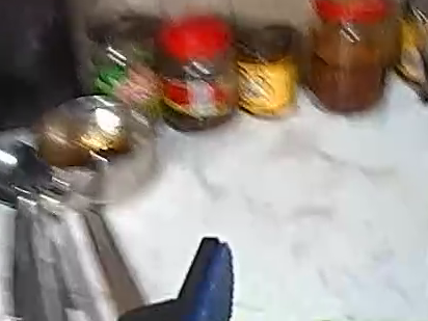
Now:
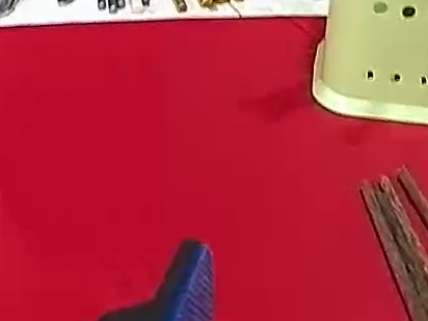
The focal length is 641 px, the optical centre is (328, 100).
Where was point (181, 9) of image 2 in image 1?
out of view
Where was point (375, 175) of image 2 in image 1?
out of view
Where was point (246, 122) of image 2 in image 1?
out of view
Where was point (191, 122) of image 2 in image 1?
out of view
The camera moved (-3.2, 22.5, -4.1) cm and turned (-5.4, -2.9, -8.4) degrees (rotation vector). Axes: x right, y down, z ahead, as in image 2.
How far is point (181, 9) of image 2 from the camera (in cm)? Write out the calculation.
Same point in image 1: out of view, so can't triangulate
Depth ≈ 43.4 cm
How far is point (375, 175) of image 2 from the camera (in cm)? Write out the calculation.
Same point in image 1: out of view, so can't triangulate
Depth ≈ 31.6 cm
